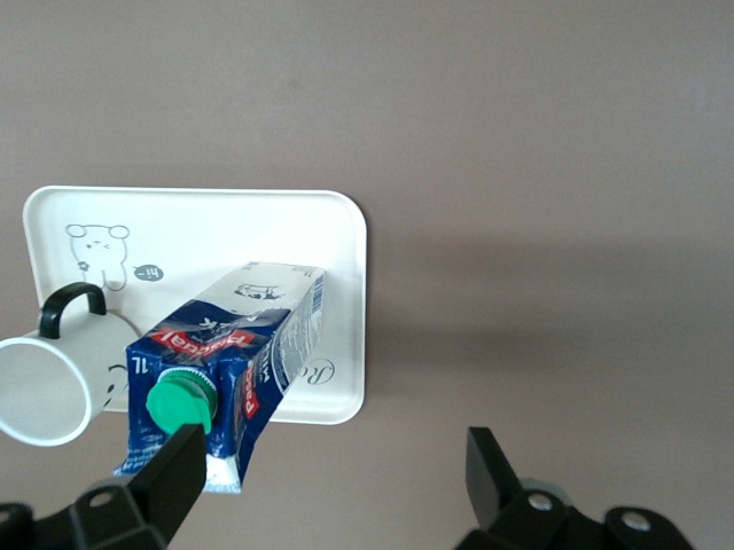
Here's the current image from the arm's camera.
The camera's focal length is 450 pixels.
Question: Someone wants to drag the cup to the green cap located at (181, 398). Do they drag it right or left in the picture?
Answer: Right

Question: The gripper should line up with the tray located at (162, 243). Does that mean moving down or up in the image?
Answer: Up

Question: Relative to the green cap located at (181, 398), is the cup closer to or farther from the camera?
Answer: Farther

